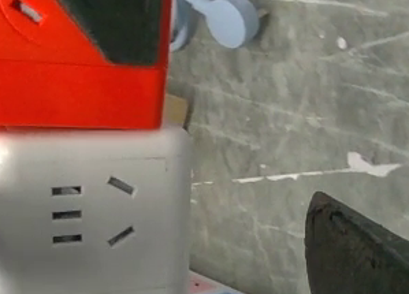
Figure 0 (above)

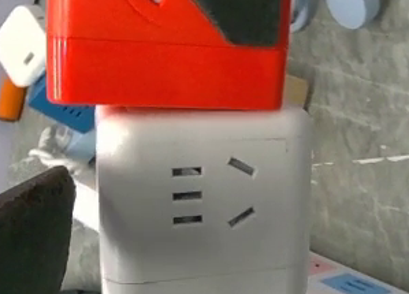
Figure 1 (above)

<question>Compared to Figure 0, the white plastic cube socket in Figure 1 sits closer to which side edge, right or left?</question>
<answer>Right.</answer>
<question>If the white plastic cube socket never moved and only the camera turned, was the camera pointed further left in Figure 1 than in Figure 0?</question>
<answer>Yes.</answer>
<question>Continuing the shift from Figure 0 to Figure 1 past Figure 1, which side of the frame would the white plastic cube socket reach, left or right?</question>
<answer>Right.</answer>
